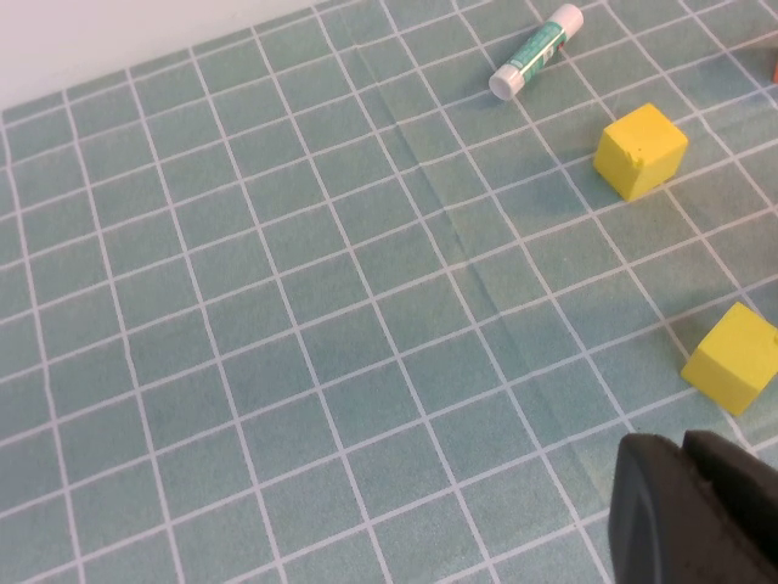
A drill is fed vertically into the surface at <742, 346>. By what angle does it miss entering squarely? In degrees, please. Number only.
1
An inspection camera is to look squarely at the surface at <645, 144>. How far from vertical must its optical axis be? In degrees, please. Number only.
3
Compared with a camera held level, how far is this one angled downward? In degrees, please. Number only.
60
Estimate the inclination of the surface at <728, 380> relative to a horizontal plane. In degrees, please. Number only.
89
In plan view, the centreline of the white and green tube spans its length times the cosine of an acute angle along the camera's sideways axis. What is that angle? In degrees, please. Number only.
47
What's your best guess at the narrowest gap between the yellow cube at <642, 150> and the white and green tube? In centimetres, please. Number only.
7
